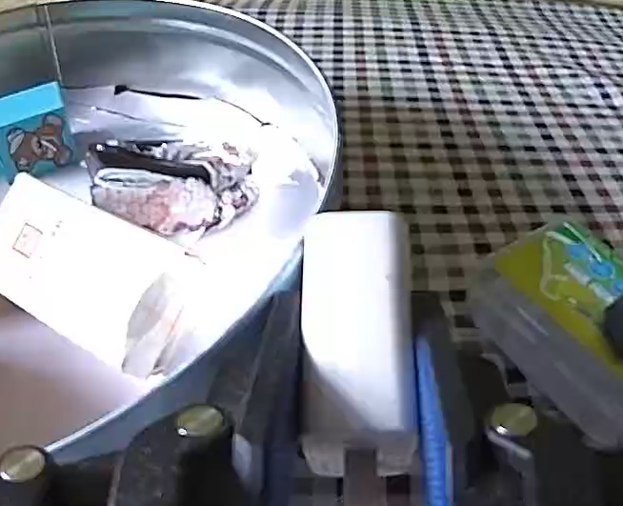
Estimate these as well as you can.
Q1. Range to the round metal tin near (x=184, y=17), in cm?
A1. 25 cm

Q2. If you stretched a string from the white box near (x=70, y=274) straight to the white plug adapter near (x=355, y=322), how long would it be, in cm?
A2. 10 cm

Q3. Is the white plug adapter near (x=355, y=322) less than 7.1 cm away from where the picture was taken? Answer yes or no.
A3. No

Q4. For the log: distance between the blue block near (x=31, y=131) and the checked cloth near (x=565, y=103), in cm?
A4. 29 cm

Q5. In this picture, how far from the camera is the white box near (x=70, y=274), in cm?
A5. 17 cm

